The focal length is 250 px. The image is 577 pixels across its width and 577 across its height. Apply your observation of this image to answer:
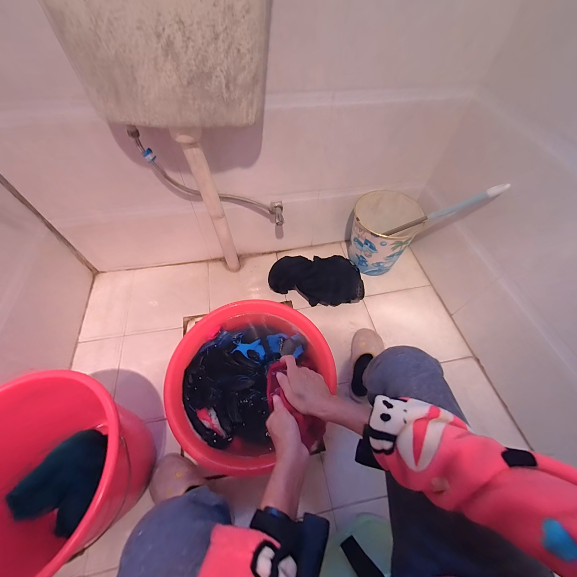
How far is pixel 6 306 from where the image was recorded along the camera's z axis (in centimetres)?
65.7

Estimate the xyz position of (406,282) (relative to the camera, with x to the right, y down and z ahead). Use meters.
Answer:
(0.507, -0.026, 1.076)

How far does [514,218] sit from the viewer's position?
2.311ft

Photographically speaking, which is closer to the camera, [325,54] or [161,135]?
[325,54]

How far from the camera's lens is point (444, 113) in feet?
2.691

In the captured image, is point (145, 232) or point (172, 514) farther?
point (145, 232)

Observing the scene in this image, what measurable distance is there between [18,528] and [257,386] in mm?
584

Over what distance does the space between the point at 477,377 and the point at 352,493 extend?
1.861 feet

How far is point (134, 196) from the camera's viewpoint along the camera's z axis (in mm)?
838

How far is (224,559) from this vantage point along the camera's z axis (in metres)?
0.272

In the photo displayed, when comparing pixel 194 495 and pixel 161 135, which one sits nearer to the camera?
pixel 194 495

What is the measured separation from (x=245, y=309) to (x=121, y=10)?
27.29 inches

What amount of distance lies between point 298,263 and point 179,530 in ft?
2.547

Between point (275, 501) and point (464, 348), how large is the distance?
0.887 metres

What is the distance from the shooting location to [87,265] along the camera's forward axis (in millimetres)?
1011

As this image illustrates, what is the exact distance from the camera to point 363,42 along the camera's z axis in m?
0.609

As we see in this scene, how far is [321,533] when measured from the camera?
31.7 centimetres

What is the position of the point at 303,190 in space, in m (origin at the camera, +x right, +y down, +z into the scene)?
(0.056, -0.359, 0.921)

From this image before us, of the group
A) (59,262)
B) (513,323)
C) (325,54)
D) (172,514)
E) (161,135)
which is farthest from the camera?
(59,262)

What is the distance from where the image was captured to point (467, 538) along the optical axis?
0.339 m

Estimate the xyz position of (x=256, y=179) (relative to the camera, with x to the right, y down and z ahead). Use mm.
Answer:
(-107, -364, 839)

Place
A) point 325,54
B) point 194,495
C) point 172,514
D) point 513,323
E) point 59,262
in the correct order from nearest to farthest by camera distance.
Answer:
point 172,514
point 194,495
point 325,54
point 513,323
point 59,262

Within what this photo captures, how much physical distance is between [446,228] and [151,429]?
120.7 cm
